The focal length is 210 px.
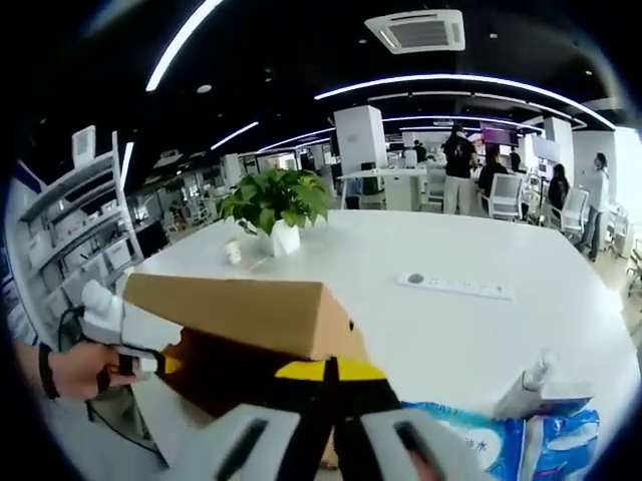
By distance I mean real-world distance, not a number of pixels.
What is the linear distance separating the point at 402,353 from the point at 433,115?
6.843 meters

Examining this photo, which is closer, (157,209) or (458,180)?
(458,180)

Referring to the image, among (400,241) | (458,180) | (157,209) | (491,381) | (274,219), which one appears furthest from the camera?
(157,209)

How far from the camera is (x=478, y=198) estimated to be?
2149 mm

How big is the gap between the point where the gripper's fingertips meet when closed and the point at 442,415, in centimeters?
16.9

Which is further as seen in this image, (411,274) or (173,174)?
(173,174)

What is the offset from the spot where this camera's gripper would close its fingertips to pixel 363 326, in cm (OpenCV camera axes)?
(5.0, 7.0, 24.1)

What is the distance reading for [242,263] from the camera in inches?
28.27

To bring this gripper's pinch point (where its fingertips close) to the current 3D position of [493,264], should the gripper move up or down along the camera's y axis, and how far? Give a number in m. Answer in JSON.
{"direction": "up", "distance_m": 0.037}

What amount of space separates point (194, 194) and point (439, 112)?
763.0cm

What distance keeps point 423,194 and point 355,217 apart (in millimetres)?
2467

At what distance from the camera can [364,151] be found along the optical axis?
489.3 cm

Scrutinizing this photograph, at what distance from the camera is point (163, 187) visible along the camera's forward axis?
4290 millimetres

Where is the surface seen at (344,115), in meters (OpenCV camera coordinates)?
(0.378, -3.749, 4.664)

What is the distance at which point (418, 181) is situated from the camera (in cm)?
293.1

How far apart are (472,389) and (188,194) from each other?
6683mm

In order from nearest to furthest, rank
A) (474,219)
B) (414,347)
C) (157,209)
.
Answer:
(414,347) → (474,219) → (157,209)

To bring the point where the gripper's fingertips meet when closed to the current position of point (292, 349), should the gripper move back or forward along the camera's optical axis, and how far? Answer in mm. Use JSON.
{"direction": "back", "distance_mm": 33}

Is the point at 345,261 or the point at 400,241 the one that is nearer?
the point at 345,261

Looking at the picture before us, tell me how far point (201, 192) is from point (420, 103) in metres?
6.818

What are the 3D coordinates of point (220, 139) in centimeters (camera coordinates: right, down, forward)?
(-294.1, -315.3, 444.9)

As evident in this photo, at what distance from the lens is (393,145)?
5.649m

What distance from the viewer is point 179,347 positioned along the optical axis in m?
0.258

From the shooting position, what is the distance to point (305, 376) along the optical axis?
8.6 centimetres

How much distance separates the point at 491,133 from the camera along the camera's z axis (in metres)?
1.942

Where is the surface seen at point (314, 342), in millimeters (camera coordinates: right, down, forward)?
(-8, 41, 96)

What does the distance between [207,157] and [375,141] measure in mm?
4922
